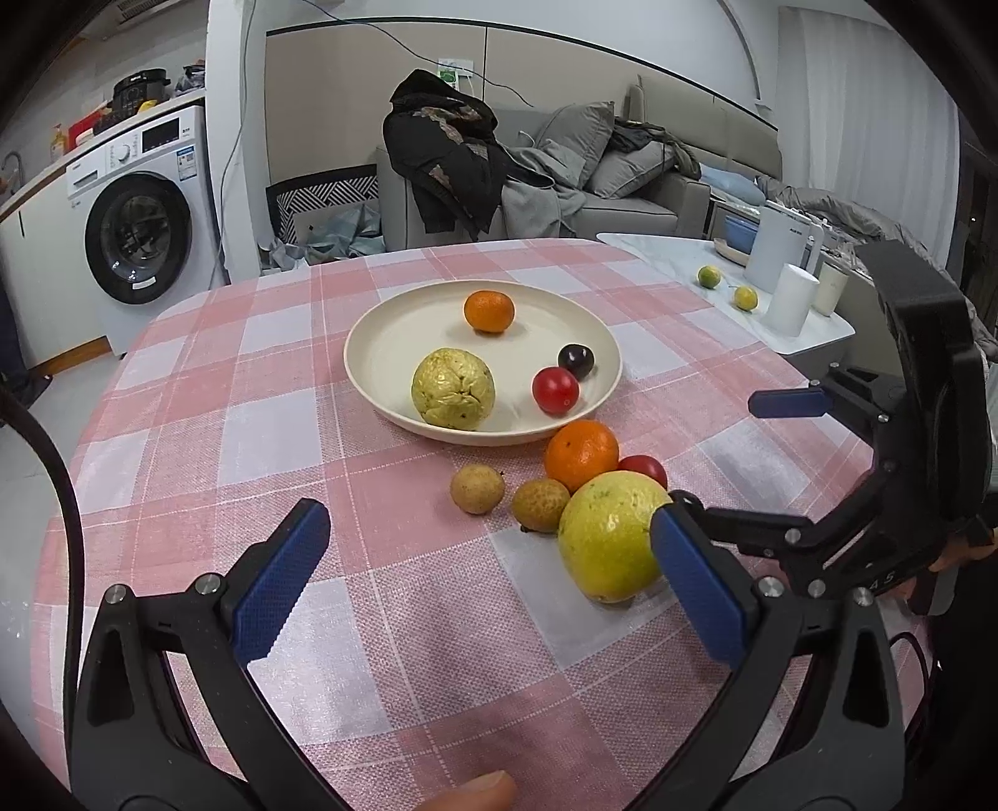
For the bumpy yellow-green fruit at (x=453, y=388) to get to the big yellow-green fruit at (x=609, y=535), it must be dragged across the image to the right.
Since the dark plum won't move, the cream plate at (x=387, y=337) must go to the right in the image to meet it.
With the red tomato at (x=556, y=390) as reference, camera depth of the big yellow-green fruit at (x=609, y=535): closer.
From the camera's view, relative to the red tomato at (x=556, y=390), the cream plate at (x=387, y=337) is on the left.
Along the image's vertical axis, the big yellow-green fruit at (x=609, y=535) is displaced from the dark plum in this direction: down.
